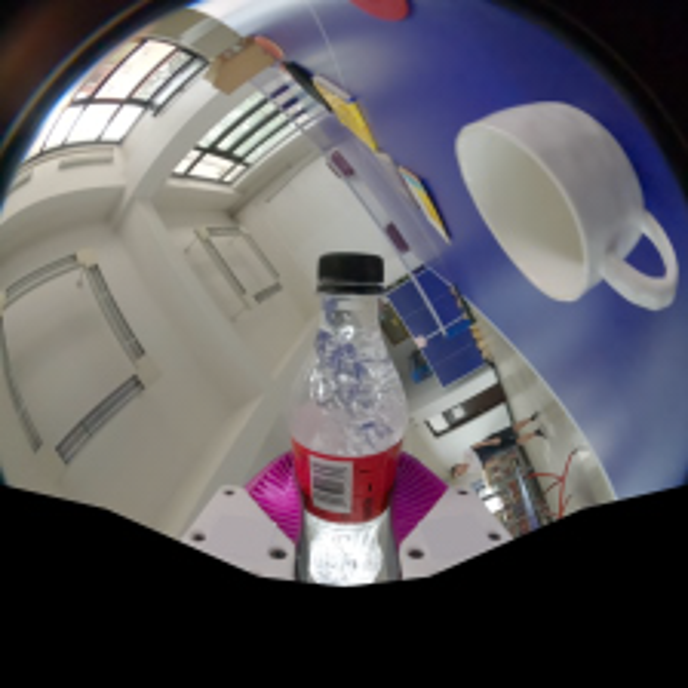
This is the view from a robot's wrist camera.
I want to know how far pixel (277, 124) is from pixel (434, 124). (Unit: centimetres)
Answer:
572.7 cm
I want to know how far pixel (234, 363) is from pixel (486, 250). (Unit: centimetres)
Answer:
319.7 cm
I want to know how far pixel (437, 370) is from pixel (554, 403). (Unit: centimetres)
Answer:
436.2 cm
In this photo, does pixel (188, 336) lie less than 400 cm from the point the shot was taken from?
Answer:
Yes
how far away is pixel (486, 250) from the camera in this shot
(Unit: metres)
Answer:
0.451 m
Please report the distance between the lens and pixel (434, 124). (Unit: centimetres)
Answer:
25.9 cm
